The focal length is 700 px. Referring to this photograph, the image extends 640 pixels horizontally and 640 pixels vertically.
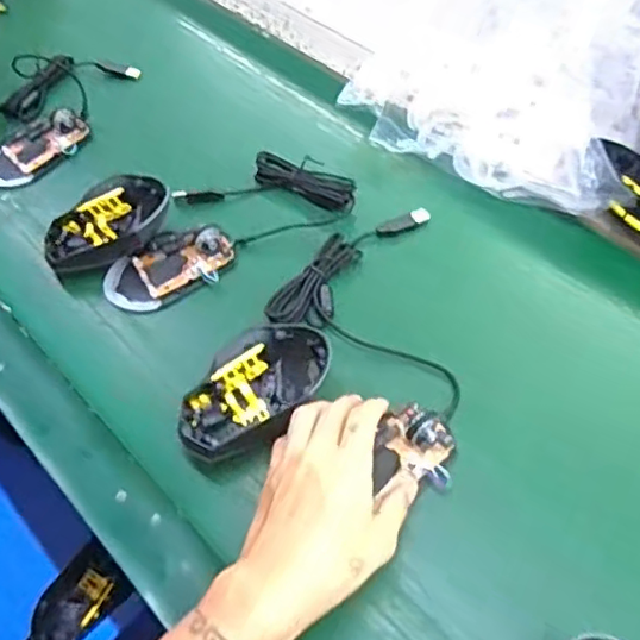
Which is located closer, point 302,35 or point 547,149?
point 547,149

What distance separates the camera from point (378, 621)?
456 mm

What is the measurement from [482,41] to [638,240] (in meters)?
0.27

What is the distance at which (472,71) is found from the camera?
0.69 meters

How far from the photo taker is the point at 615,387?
0.55 m

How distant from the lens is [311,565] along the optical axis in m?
0.40

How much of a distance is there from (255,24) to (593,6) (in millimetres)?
354

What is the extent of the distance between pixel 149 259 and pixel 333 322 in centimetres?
16.7

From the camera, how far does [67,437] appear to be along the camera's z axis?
525mm

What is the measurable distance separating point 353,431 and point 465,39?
1.501 ft

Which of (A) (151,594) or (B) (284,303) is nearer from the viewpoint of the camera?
(A) (151,594)

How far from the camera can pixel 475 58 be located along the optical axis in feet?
2.27

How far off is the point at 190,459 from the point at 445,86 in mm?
428

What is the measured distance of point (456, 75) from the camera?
687 mm

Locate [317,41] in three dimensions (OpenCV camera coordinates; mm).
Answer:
(-3, -305, 746)

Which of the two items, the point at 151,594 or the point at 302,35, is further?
the point at 302,35

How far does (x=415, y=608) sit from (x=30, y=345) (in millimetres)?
353

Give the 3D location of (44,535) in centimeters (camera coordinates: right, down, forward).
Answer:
(-32.6, 25.3, 84.4)

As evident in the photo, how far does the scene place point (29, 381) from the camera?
0.55 meters

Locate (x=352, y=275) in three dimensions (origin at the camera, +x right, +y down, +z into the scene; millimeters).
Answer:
(26, -38, 586)

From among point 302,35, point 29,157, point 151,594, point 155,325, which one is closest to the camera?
point 151,594

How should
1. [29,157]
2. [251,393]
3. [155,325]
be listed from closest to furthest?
[251,393], [155,325], [29,157]

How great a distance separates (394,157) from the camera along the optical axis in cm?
65.4
